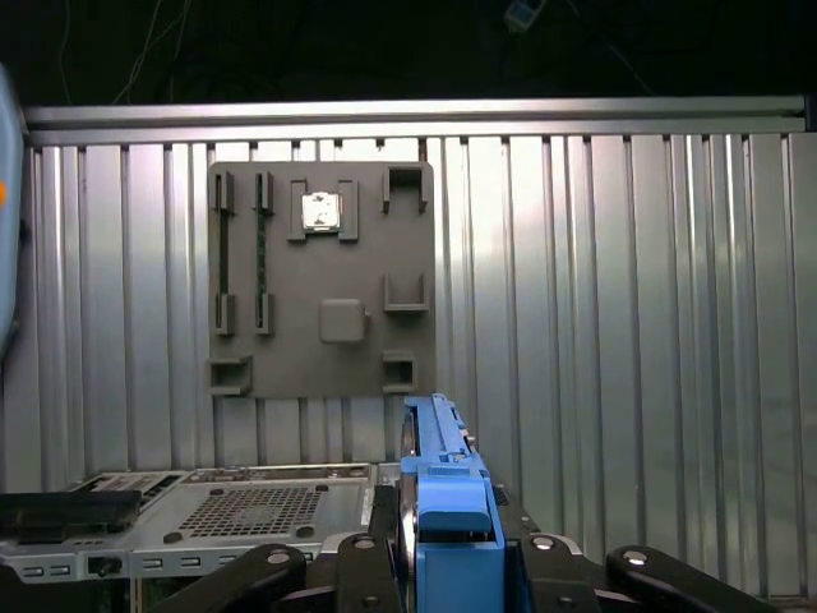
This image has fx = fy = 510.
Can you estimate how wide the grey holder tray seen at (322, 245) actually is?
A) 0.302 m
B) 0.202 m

B

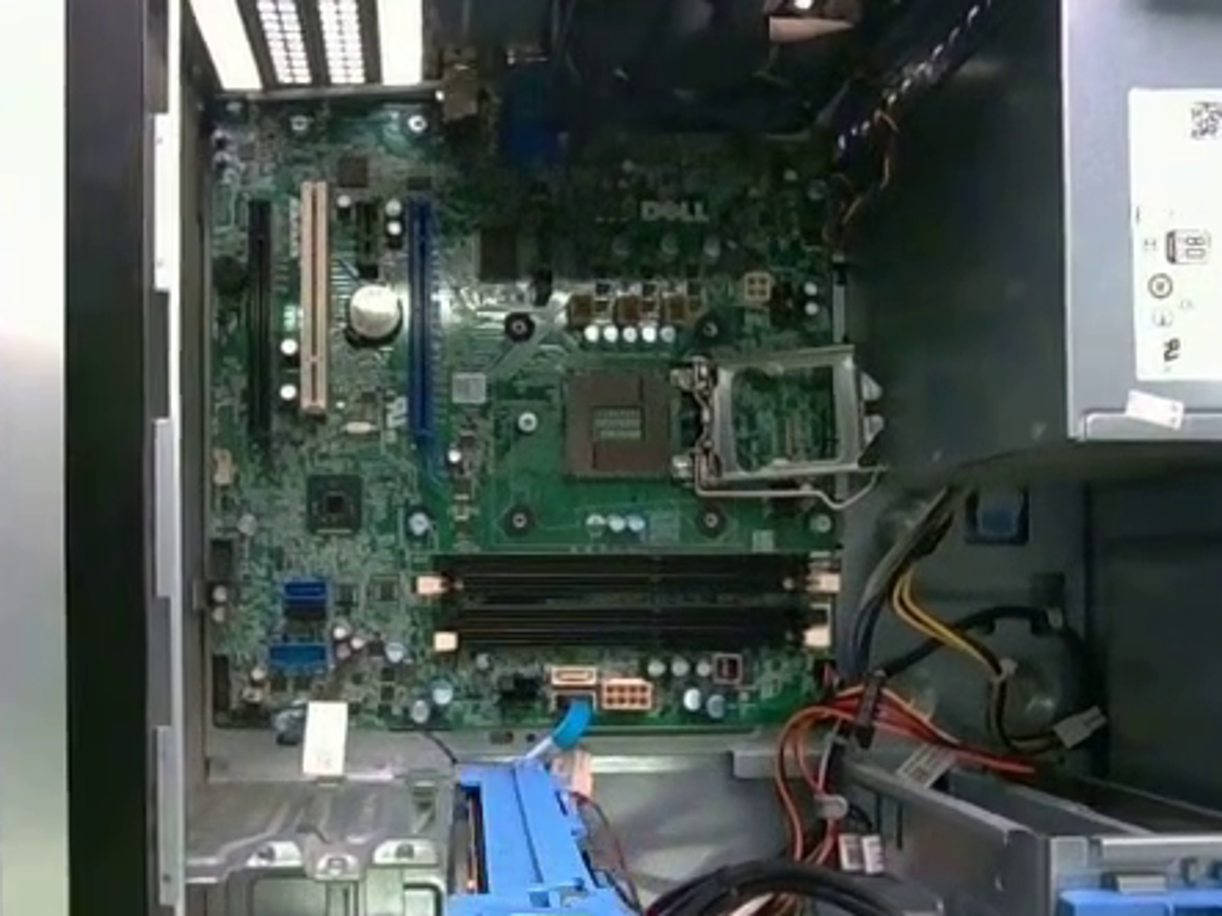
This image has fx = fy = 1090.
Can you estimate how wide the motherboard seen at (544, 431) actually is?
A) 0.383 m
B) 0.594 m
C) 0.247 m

C

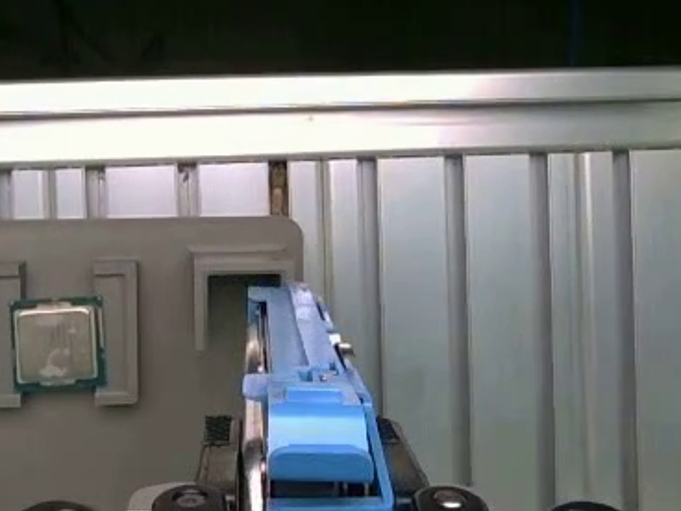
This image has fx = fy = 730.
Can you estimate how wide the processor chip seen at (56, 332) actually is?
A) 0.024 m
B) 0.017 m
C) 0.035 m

C

